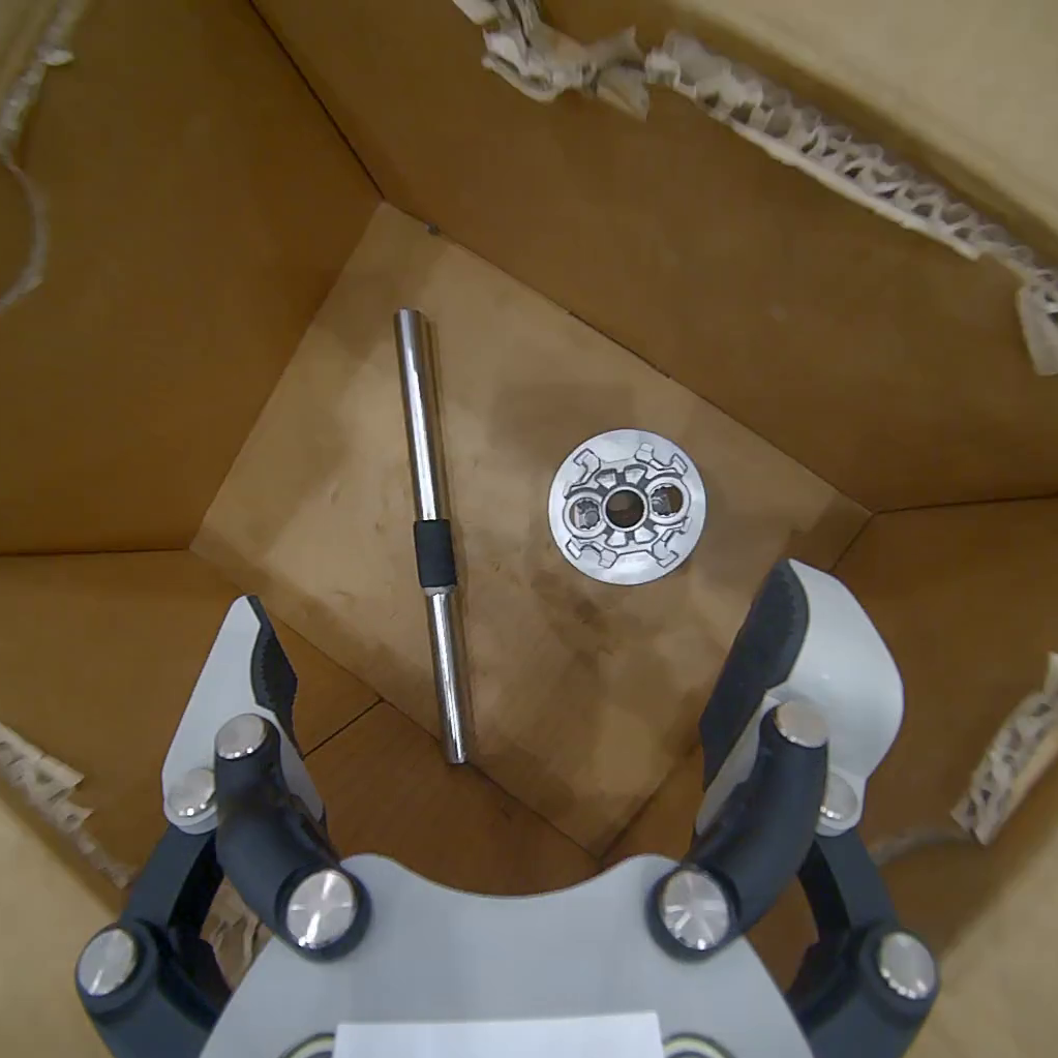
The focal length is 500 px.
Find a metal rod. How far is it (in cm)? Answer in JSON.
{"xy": [430, 539], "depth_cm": 24.5}
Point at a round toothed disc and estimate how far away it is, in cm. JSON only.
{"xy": [626, 508], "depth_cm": 24.4}
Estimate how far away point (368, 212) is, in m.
0.253
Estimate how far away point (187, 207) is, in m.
0.177
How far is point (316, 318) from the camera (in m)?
0.267
